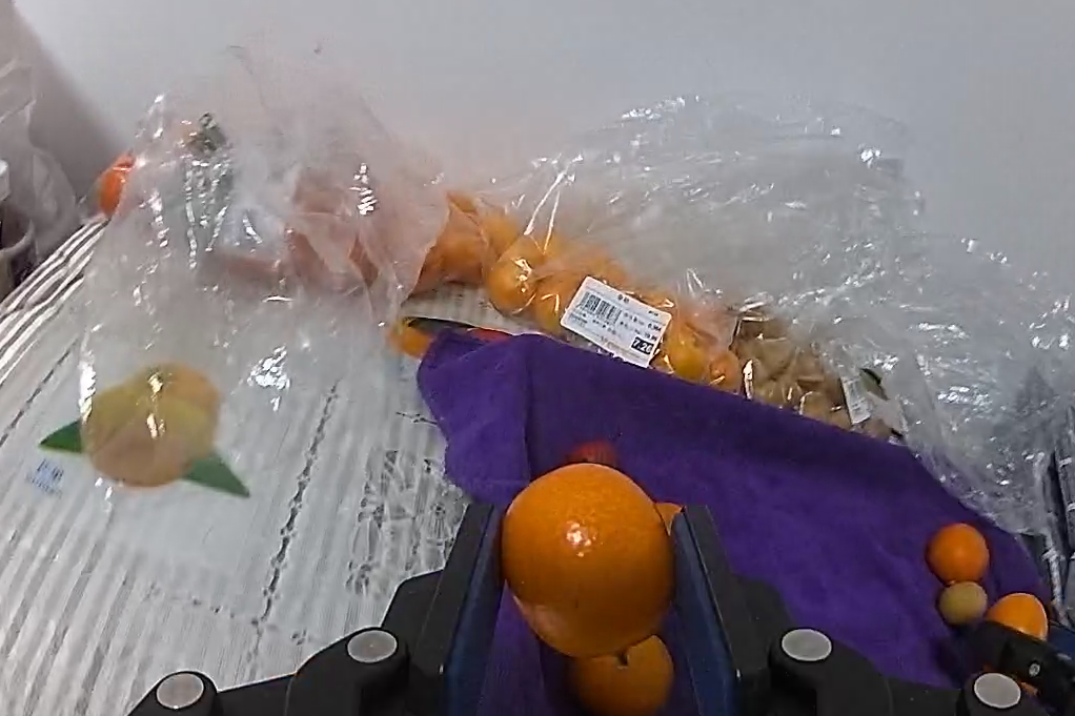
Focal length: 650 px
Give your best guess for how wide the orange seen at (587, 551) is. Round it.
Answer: ~3 cm
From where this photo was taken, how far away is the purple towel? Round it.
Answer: ~34 cm
